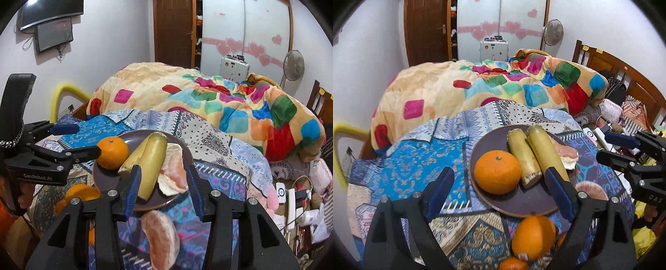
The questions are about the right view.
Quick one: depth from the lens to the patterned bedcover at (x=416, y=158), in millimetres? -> Close to 222 mm.
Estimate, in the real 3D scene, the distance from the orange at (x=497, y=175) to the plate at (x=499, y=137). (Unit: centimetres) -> About 11.7 cm apart.
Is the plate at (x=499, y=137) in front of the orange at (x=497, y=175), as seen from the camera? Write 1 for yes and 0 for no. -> 0
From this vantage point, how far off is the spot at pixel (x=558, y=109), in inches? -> 19.9 in or so.
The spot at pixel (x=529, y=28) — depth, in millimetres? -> Roughly 1463 mm from the viewpoint.
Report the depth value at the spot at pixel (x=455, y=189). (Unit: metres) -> I'd say 0.192 m.
